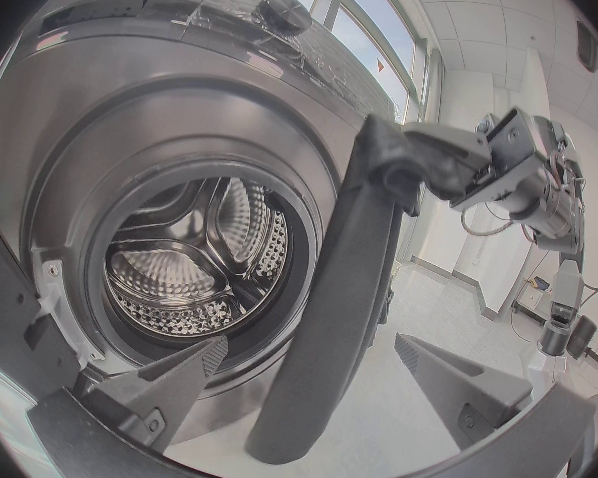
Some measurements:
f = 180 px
Operator: Identify the one closer to the camera: the spot at pixel <237, 360> or the drum located at <198, 260>.
Robot: the spot at pixel <237, 360>
Operator: is the spot at pixel <289, 240> more distant from the lens than the spot at pixel <287, 89>
Answer yes or no.
Robot: yes
Operator: What distance separates the spot at pixel <398, 165> from the camera?
Robot: 92 mm
Operator: Quick check: how far is the drum located at <198, 260> from the spot at pixel <394, 383>?
Robot: 844 mm
Operator: whats closer to the camera the spot at pixel <394, 383> or the spot at pixel <271, 90>
Robot: the spot at pixel <271, 90>
Operator: Along the viewing direction, how far away is the spot at pixel <408, 239>?
Robot: 2099 mm
